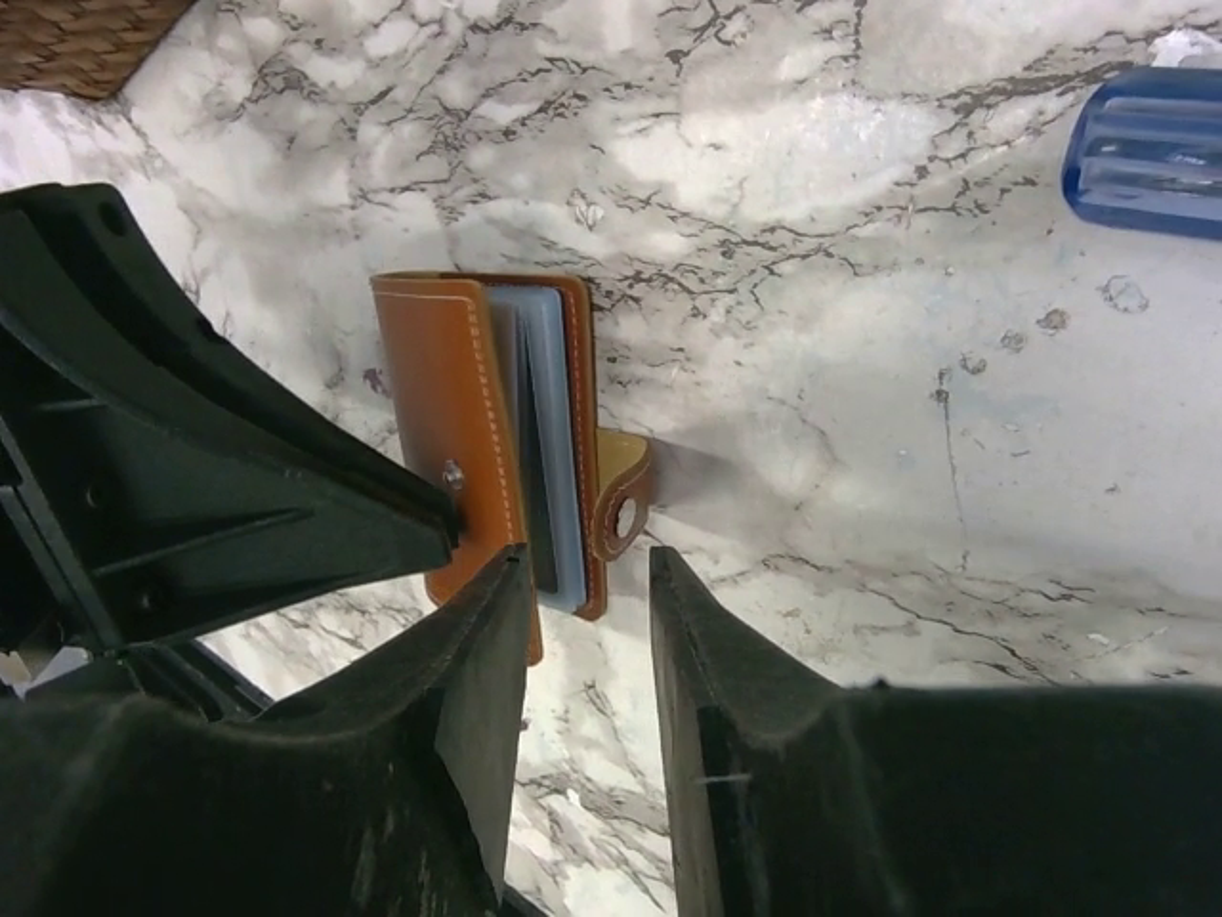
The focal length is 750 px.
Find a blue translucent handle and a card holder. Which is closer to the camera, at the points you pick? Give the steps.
Blue translucent handle: pixel (1142, 161), depth ≈ 10.9 cm
Card holder: pixel (447, 339), depth ≈ 19.2 cm
Comparison: 10.9 < 19.2
Answer: blue translucent handle
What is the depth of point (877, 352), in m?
0.16
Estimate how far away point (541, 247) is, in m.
0.21
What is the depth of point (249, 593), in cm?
19.0
